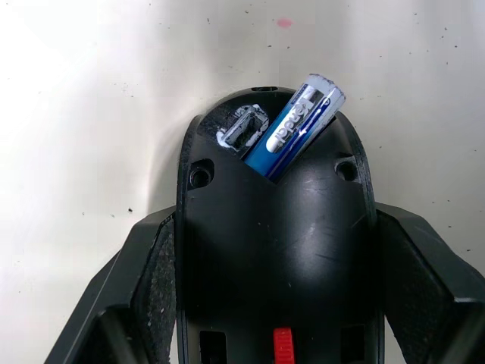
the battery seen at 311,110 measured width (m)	0.013
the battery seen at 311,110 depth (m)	0.090
